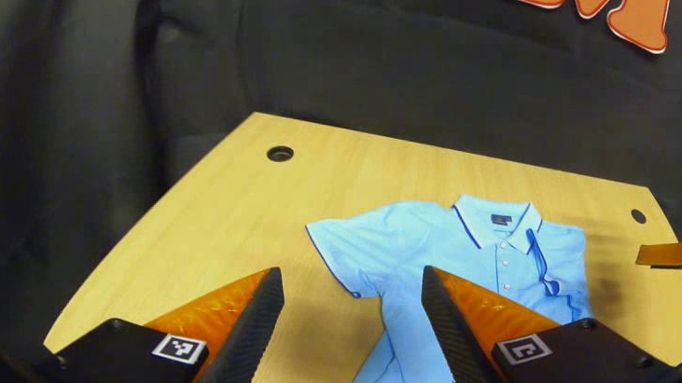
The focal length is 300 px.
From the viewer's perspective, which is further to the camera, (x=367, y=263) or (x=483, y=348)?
(x=367, y=263)

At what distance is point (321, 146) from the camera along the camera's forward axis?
0.63 meters

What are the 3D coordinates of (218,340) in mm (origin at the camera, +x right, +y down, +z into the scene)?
(-43, 62, 88)

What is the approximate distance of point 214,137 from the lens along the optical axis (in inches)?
29.12

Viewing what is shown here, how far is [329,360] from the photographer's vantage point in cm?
30.0

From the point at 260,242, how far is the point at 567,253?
505 mm

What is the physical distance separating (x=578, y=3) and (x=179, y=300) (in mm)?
813

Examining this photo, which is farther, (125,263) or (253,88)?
(253,88)

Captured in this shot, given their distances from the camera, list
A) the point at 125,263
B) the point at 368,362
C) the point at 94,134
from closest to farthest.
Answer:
1. the point at 368,362
2. the point at 125,263
3. the point at 94,134

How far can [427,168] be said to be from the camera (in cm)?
59.5

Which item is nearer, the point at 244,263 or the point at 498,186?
the point at 244,263

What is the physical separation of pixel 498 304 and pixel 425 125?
56.4cm

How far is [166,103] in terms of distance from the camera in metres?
0.65

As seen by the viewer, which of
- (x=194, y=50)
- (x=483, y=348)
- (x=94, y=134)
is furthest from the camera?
(x=194, y=50)

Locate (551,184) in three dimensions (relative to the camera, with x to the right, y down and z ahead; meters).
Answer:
(0.470, 0.000, 0.550)

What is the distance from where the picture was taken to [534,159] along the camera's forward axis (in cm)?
58.6

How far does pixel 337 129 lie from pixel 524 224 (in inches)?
18.46

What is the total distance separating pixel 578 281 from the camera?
34.5 centimetres

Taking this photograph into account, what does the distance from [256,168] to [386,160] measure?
0.27 meters

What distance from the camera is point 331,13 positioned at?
483 millimetres

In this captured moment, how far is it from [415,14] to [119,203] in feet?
2.73

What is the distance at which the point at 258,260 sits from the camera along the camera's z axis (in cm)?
40.6

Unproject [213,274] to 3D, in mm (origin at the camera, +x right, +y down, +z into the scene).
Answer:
(-176, 137, 377)
